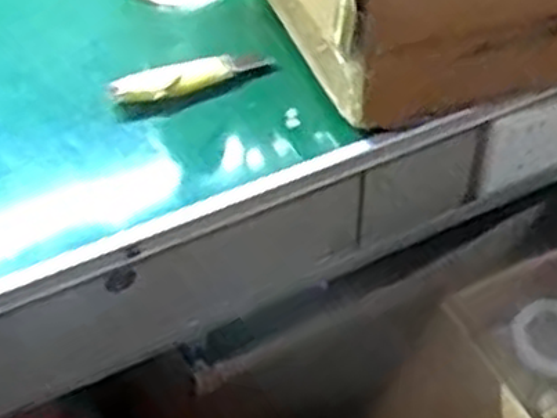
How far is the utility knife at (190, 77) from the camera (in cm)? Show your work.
Opposite edges: (110, 94), (273, 60)
Real size across the view ≈ 11.2 cm
Size in the image = √((273 − 110)² + (94 − 60)²) = 167 px
Focal length ≈ 940 px
Depth = focal length × real size ÷ size in the image = 940 × 11.2 ÷ 167 = 63.0 cm
